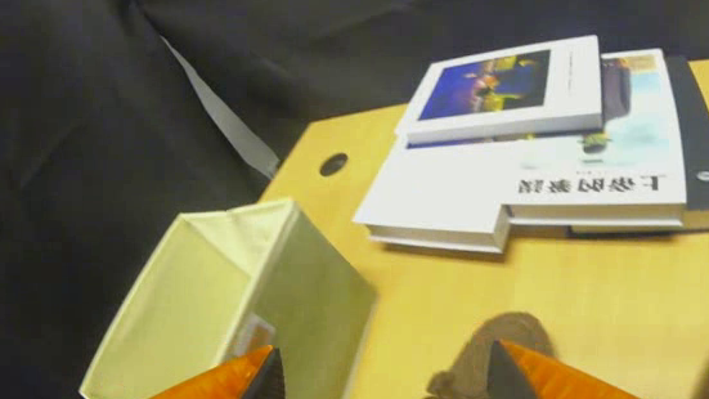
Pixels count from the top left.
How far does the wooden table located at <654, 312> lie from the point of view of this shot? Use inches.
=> 10.6 inches
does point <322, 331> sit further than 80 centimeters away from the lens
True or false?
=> false
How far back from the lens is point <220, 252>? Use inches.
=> 19.9 inches
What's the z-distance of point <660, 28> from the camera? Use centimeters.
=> 45.2 centimeters
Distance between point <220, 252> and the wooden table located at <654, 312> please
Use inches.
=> 18.6 inches
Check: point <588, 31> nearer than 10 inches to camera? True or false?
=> false
